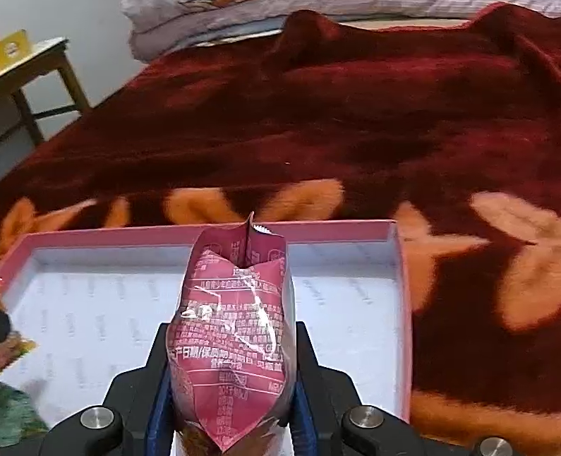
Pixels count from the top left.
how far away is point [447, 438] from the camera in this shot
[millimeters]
173 mm

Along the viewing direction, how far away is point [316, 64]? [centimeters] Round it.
62 cm

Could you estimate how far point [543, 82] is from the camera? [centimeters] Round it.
43 cm

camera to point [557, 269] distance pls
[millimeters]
222 mm

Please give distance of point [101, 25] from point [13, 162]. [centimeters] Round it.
94 cm

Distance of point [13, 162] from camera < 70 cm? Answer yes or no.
no

